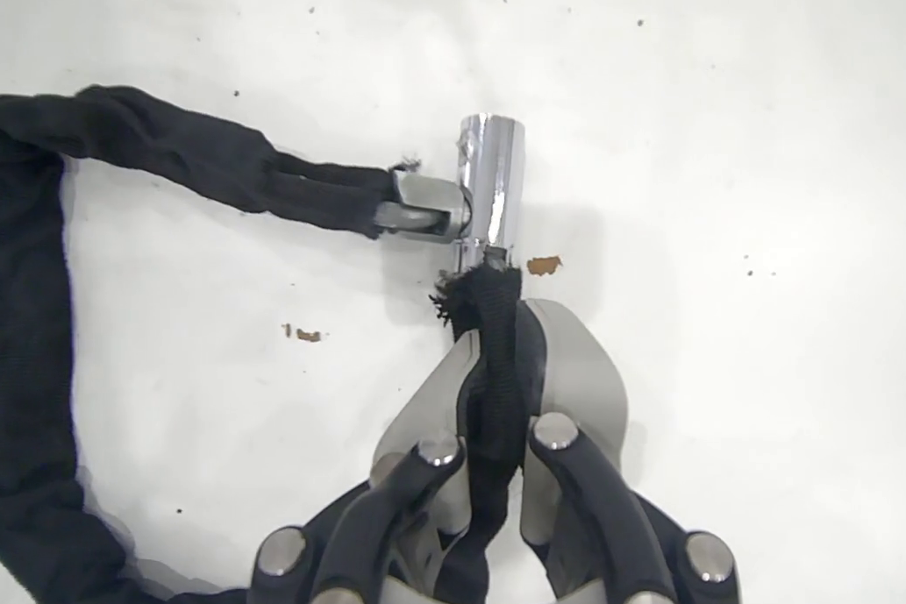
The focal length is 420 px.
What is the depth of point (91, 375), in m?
0.144
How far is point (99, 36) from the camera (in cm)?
12.6
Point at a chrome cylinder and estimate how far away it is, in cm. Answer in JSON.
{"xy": [491, 143], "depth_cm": 11.0}
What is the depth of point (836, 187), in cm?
12.4
